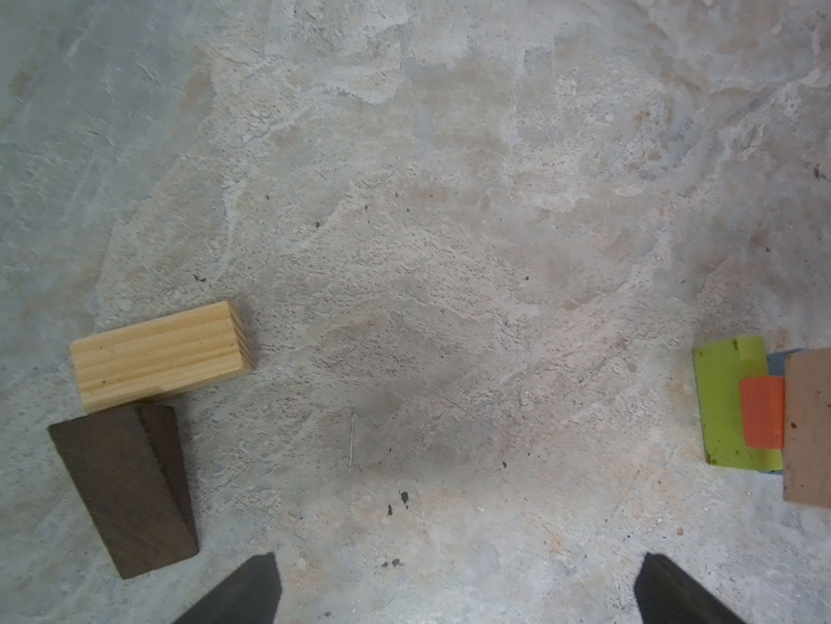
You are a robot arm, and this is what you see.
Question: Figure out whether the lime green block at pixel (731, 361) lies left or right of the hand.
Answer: Right.

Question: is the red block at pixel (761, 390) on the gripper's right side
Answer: Yes.

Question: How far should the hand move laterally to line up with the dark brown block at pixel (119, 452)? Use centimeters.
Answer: 12.7 cm left.

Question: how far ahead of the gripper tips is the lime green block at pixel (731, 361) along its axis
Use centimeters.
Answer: 10.7 cm.

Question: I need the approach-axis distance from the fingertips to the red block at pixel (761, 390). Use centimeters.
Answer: 8.4 cm.

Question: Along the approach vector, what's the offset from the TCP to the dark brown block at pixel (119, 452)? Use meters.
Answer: 0.055 m.

